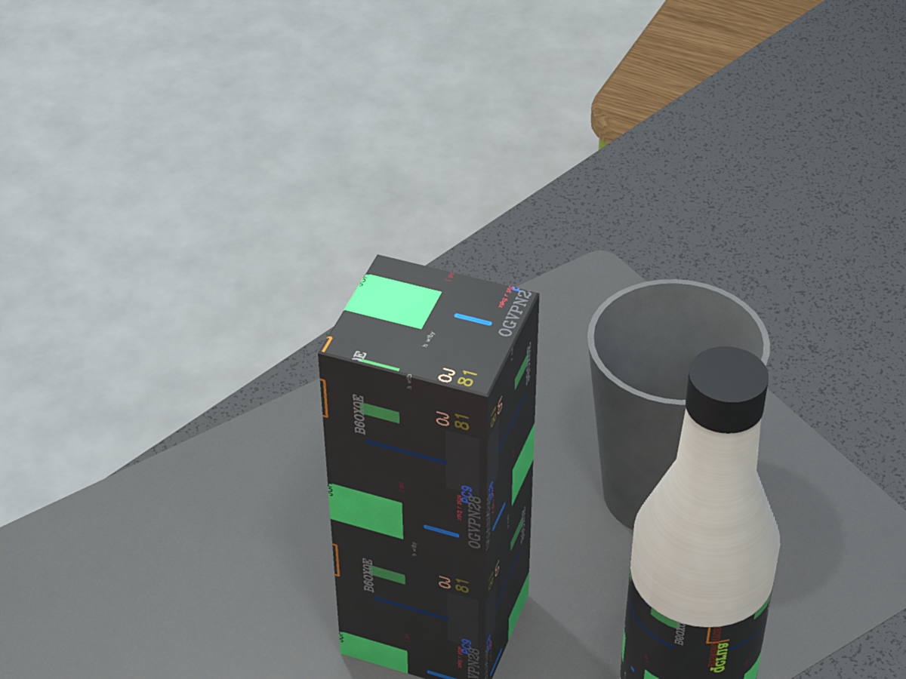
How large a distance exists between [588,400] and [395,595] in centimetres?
21.4

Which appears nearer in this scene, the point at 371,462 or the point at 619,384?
the point at 371,462

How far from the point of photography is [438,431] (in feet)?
2.508

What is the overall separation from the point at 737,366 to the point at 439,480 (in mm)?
144

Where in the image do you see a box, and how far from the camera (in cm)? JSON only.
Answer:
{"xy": [430, 467], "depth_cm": 78.1}

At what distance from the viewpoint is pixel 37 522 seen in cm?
95.9

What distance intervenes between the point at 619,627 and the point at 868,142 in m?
0.424

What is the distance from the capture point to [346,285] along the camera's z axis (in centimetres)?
225.7

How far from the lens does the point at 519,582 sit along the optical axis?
89.2cm

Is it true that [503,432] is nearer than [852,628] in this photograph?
Yes

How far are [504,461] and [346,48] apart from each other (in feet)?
6.175

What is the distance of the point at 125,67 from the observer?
2585mm

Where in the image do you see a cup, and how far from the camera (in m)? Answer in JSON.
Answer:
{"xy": [657, 364], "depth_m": 0.955}

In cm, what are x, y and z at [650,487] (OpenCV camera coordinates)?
(9.7, 7.3, 91.9)

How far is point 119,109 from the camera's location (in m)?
2.515

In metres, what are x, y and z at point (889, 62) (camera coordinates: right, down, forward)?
(0.291, -0.185, 1.248)

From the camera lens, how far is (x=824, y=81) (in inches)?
48.53

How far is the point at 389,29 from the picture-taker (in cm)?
264.8

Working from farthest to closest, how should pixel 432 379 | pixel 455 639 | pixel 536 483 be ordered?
1. pixel 536 483
2. pixel 455 639
3. pixel 432 379
